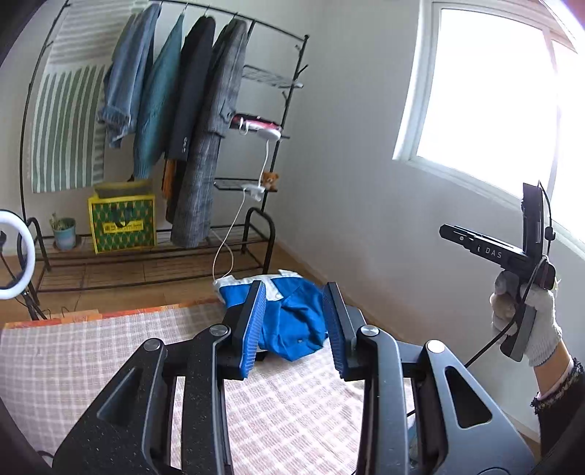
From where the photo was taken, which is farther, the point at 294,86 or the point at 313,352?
the point at 294,86

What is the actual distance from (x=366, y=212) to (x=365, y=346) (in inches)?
46.14

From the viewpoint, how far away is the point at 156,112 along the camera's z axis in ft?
1.89

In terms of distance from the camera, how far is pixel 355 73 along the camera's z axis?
110.9 centimetres

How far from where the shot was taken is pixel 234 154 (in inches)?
54.66

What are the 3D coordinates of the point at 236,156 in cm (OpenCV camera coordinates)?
(-37.9, -49.0, 140.6)

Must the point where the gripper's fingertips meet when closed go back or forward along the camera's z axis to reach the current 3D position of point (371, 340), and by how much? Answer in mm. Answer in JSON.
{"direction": "back", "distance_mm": 62}

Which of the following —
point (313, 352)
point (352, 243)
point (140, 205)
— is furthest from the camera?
point (352, 243)

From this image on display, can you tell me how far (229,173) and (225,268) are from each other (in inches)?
24.66

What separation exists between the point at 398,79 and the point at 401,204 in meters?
0.69

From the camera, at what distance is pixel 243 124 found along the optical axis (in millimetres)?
911

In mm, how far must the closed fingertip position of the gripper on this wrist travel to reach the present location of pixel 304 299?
515

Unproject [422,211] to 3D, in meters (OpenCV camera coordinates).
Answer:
(0.597, -0.084, 0.922)

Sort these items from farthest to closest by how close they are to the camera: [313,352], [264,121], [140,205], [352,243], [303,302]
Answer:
[352,243]
[264,121]
[140,205]
[303,302]
[313,352]

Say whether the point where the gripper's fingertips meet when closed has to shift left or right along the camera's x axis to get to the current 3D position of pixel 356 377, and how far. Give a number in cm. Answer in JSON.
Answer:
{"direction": "right", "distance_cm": 2.2}

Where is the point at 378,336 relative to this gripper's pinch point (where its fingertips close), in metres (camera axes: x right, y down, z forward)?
(0.030, 0.003, -0.061)

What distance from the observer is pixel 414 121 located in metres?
0.96

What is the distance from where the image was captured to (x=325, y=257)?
1.43m

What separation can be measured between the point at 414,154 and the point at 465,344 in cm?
99.5

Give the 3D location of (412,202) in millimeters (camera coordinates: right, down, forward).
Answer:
(566, -130, 956)

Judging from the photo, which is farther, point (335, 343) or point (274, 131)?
point (274, 131)

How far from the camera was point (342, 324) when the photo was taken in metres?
0.08

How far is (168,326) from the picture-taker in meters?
0.49

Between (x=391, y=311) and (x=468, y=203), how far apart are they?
0.68 meters

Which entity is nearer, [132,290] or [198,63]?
[198,63]

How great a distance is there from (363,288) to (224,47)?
4.467 ft

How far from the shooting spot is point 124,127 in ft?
1.68
